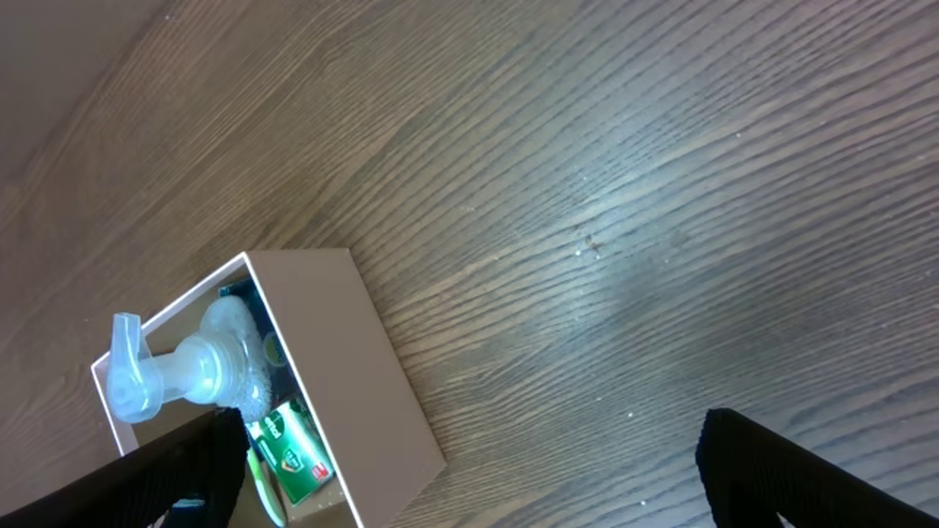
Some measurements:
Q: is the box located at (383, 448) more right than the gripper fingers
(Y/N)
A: N
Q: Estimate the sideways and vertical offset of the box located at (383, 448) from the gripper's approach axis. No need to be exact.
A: left: 5cm, down: 16cm
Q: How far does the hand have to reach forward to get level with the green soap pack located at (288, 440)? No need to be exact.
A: around 21cm
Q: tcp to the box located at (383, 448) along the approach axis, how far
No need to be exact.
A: around 16cm
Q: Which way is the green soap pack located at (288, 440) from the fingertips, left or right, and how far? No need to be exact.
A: left: 14cm
